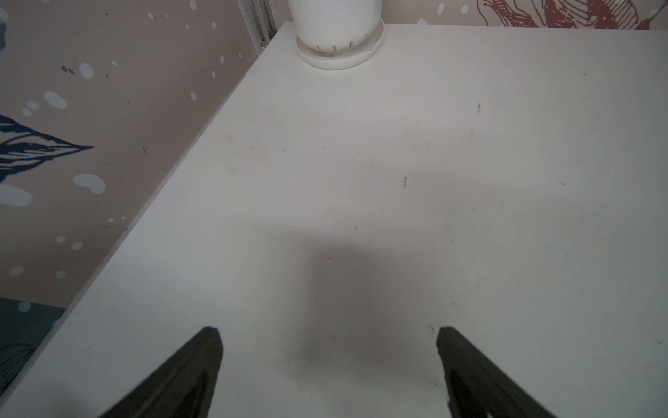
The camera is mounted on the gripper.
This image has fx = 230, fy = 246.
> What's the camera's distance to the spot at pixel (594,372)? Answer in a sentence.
The camera is 13.4 cm from the spot at pixel (594,372).
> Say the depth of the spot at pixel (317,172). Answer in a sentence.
The spot at pixel (317,172) sits about 22.9 cm away.
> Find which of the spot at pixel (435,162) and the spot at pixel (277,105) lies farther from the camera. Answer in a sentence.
I'd go with the spot at pixel (277,105).
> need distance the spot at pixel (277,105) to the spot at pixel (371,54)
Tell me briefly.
Approximately 13.7 cm.
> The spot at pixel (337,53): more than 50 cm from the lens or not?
no
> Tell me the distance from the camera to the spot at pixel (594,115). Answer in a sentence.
It's roughly 21.9 cm from the lens.
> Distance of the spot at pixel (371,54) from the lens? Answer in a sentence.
I'd estimate 30.2 cm.
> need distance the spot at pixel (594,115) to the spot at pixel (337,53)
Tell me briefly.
26.8 cm
